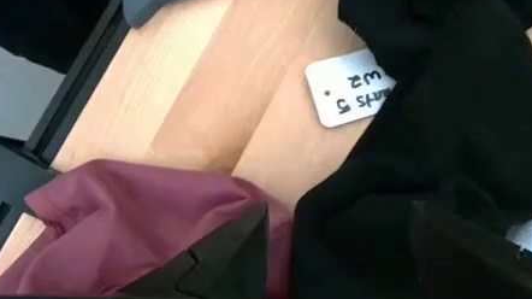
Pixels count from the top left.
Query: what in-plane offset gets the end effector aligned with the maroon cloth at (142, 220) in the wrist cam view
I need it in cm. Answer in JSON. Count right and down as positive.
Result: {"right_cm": -8.8, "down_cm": 4.4}
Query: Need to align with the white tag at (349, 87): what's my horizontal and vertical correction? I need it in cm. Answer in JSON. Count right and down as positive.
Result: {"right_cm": 1.5, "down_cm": -1.6}
